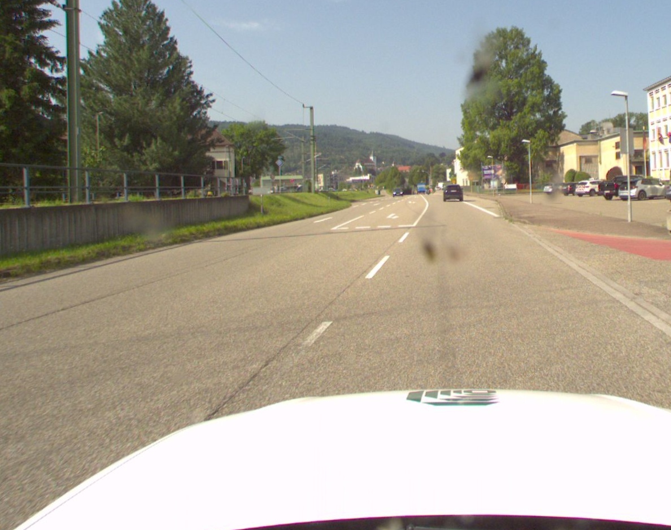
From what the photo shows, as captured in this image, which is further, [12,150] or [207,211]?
[12,150]

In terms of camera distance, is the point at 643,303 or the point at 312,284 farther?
the point at 312,284

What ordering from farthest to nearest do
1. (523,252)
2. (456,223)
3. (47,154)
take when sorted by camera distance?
(47,154)
(456,223)
(523,252)

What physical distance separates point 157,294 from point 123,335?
8.11 ft

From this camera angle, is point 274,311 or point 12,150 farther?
point 12,150

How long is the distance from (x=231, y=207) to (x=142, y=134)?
121ft

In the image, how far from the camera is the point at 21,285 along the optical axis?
10.9 metres

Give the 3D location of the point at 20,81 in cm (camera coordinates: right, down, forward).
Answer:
(-1953, -1176, 3818)

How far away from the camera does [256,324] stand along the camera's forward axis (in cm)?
676

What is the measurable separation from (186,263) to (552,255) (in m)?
7.90

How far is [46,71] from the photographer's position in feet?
127

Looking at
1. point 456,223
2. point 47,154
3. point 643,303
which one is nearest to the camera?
point 643,303

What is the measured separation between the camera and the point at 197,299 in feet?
27.6

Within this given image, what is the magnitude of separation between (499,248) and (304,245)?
18.1 ft

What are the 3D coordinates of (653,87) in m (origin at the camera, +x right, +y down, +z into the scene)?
(35.04, -18.98, 53.23)

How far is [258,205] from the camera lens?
111 ft

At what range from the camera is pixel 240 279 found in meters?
10.2

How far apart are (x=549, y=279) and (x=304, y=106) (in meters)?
58.3

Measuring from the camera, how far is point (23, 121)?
36685mm

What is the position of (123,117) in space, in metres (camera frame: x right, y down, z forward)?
(-20.93, -15.12, 59.73)

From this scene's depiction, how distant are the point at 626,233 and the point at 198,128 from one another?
185 feet

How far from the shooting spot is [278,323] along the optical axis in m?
6.71

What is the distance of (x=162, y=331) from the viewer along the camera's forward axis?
6702mm
